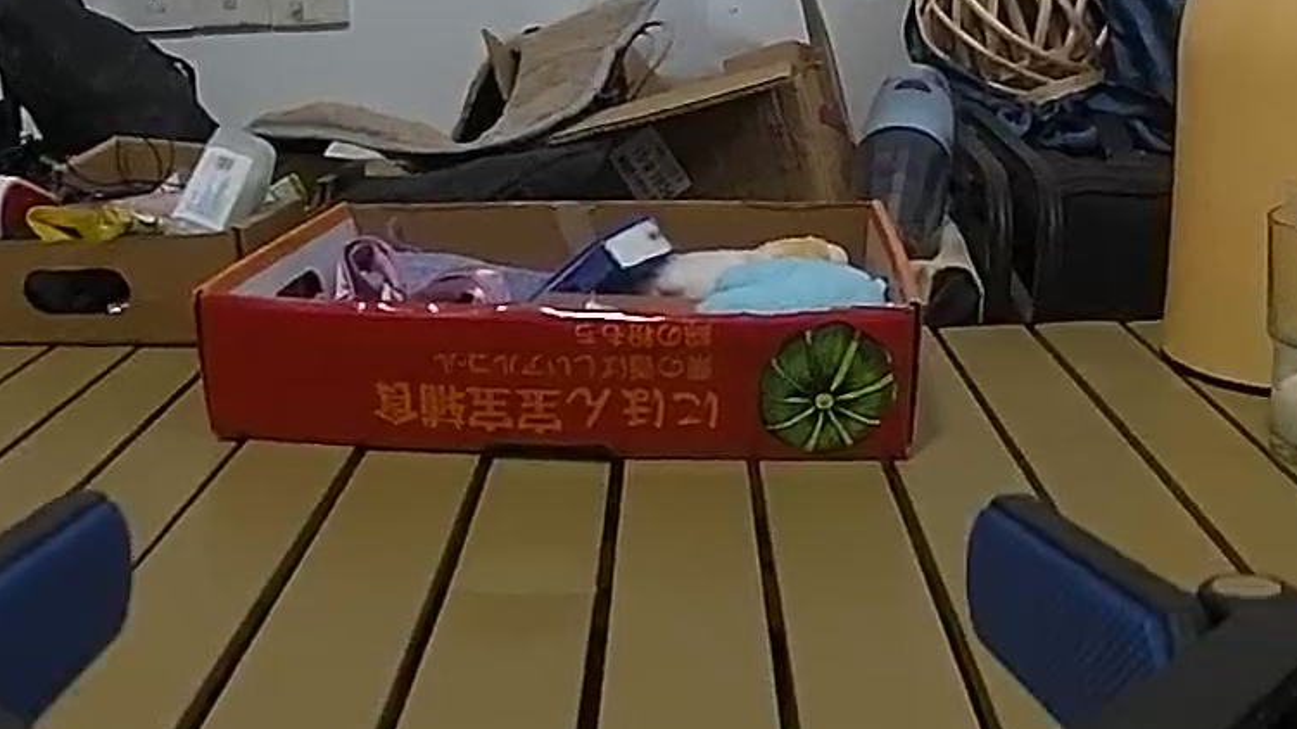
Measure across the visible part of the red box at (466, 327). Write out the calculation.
Physical size ≈ 31.9 cm
Opposite edges: (197, 325), (917, 332)
Size in pixels = √((917 - 197)² + (332 - 325)²) = 720 px
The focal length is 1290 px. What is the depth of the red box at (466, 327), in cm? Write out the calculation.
Distance from the camera = focal length · physical size / size in pixels = 1290 · 31.9 / 720 = 57.2 cm
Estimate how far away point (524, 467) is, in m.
0.551
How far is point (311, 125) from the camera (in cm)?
93.8
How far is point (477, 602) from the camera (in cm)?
43.7
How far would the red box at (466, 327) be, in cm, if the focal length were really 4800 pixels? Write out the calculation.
Distance from the camera = focal length · physical size / size in pixels = 4800 · 31.9 / 720 = 212.7 cm
